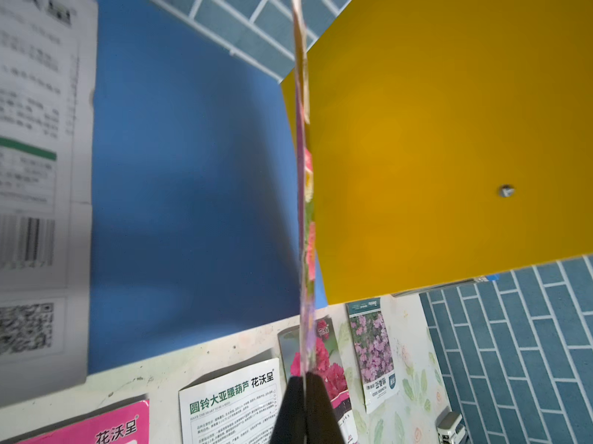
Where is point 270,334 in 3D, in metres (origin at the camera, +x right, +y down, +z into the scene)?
(-0.033, 0.137, 0.314)

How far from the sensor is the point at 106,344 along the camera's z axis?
0.102m

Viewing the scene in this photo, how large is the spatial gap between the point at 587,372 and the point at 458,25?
0.733 metres

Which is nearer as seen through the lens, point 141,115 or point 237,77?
point 141,115

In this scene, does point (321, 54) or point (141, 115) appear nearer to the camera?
point (141, 115)

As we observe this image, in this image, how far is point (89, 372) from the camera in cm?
9.6

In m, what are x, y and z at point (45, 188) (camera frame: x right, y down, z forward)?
(-0.102, -0.012, 0.106)

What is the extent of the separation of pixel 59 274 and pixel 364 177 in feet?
0.551

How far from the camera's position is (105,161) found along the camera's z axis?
12.4cm

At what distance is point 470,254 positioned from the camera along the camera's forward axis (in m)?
0.131

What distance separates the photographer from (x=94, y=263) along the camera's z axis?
0.108 m

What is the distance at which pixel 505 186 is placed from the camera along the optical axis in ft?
0.400

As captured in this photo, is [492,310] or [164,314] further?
[492,310]

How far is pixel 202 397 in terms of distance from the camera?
23.9cm

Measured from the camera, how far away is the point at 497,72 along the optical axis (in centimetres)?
12.8

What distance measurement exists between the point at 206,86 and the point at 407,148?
5.61 inches

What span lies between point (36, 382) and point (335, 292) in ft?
0.525

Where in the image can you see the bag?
(304, 192)
